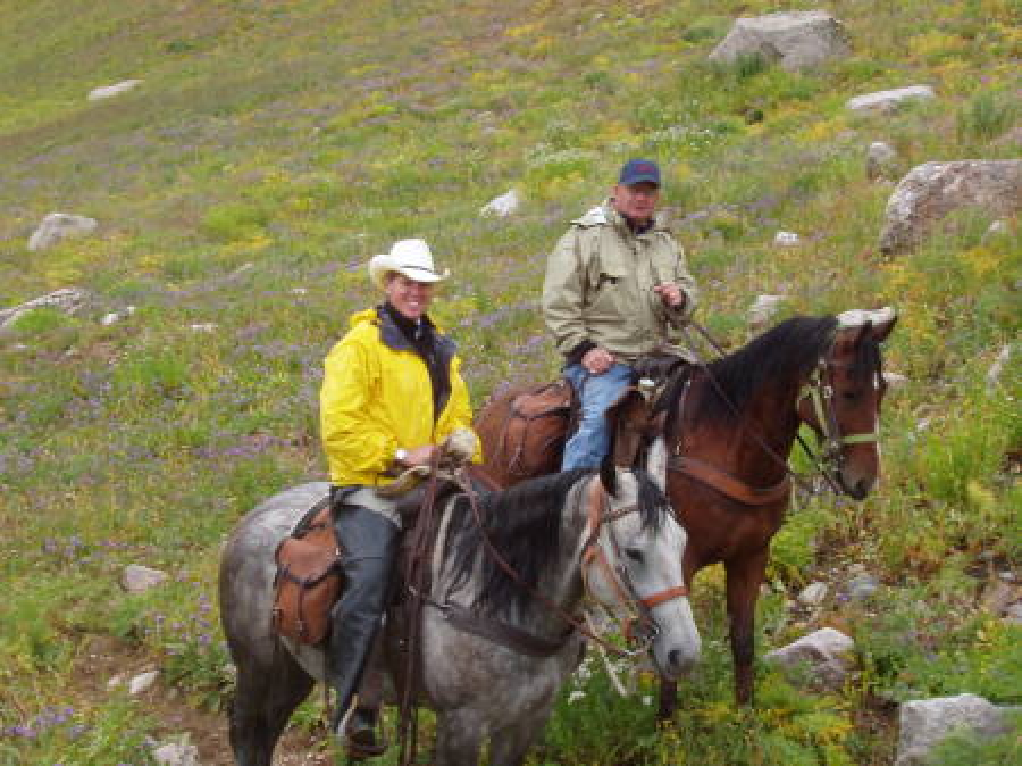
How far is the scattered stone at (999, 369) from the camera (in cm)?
799.6
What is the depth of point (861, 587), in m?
6.797
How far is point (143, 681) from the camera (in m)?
7.238
